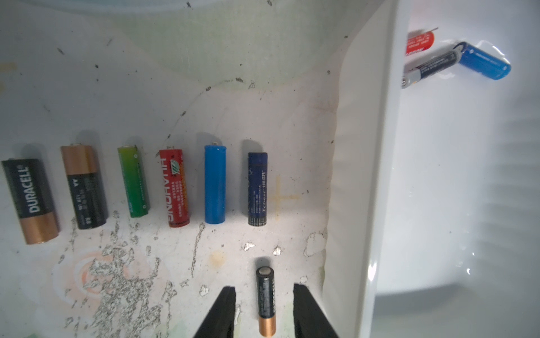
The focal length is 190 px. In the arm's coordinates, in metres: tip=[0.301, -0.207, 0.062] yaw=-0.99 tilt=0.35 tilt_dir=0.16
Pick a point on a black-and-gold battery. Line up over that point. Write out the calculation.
Black-and-gold battery: at (265, 272)
Where the gripper would land: (255, 239)
Error right in the image ≈ 0.006 m
Error up in the image ≈ -0.020 m
Image right, in the arm's axes = (cos(yaw), sin(yaw)) = (cos(-0.99), sin(-0.99)) = (0.549, -0.836)
Image up, in the arm's axes = (-sin(yaw), cos(yaw)) = (0.836, 0.549)
Move = error right × image right + error up × image up = 0.006 × (0.549, -0.836) + (-0.020) × (0.836, 0.549) = (-0.013, -0.016) m
New position = tip + move = (0.301, -0.207) + (-0.013, -0.016) = (0.288, -0.223) m
Distance to move = √((-0.013)² + (-0.016)²) = 0.021 m
Lined up before the move (within 0.02 m)? 0.021 ≥ 0.02, so no
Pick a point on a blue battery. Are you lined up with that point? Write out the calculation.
Blue battery: at (257, 159)
Where the gripper would land: (255, 239)
Error right in the image ≈ 0.000 m
Error up in the image ≈ 0.057 m
Image right, in the arm's axes = (cos(yaw), sin(yaw)) = (cos(-0.99), sin(-0.99)) = (0.549, -0.836)
Image up, in the arm's axes = (-sin(yaw), cos(yaw)) = (0.836, 0.549)
Move = error right × image right + error up × image up = 0.000 × (0.549, -0.836) + 0.057 × (0.836, 0.549) = (0.048, 0.031) m
New position = tip + move = (0.301, -0.207) + (0.048, 0.031) = (0.349, -0.176) m
Distance to move = √(0.048² + 0.031²) = 0.057 m
Lined up (within 0.02 m)? 0.057 ≥ 0.02, so no
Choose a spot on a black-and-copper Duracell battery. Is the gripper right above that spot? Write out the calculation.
Black-and-copper Duracell battery: at (77, 154)
Where the gripper would land: (255, 239)
Error right in the image ≈ -0.105 m
Error up in the image ≈ 0.062 m
Image right, in the arm's axes = (cos(yaw), sin(yaw)) = (cos(-0.99), sin(-0.99)) = (0.549, -0.836)
Image up, in the arm's axes = (-sin(yaw), cos(yaw)) = (0.836, 0.549)
Move = error right × image right + error up × image up = -0.105 × (0.549, -0.836) + 0.062 × (0.836, 0.549) = (-0.006, 0.122) m
New position = tip + move = (0.301, -0.207) + (-0.006, 0.122) = (0.295, -0.085) m
Distance to move = √((-0.006)² + 0.122²) = 0.122 m
Lined up (within 0.02 m)? 0.122 ≥ 0.02, so no
